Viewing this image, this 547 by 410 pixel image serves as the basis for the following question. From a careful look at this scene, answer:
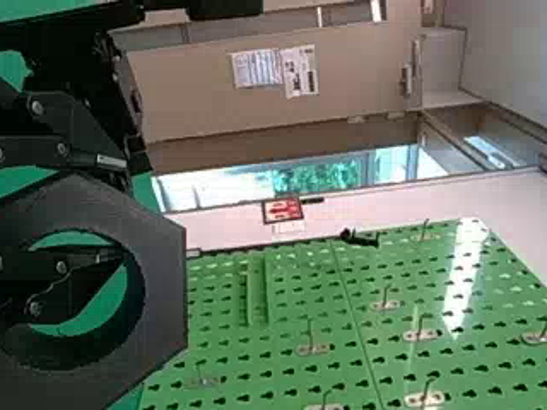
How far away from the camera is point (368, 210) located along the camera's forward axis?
152.8 centimetres

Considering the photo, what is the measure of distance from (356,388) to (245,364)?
246 mm

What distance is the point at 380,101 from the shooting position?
2613 millimetres

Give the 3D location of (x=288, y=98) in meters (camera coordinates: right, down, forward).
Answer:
(0.101, -0.742, 2.572)

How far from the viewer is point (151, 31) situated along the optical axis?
267.4 cm

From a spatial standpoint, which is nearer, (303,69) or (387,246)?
(387,246)

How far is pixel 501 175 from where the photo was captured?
162.5cm

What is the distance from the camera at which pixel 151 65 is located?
244.1 centimetres

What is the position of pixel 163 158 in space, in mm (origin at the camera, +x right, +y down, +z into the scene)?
(-817, -349, 2741)

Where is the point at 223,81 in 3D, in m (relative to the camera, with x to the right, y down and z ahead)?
(-0.341, -0.839, 2.503)

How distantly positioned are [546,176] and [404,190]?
601mm

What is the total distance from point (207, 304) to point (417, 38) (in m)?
2.295

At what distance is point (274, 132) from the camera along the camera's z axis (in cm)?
269.7

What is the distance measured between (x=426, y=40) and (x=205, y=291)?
2303 millimetres

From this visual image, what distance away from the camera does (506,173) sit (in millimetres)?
1629

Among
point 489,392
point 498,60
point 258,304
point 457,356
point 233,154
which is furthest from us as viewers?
point 233,154

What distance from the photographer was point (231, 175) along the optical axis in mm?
3516

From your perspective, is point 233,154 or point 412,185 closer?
point 412,185

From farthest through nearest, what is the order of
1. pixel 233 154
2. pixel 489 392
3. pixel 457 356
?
pixel 233 154
pixel 457 356
pixel 489 392

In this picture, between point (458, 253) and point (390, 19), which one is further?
point (390, 19)

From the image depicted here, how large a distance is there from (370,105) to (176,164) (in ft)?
4.833

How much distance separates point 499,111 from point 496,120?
0.191 feet

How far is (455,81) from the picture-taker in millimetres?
2600
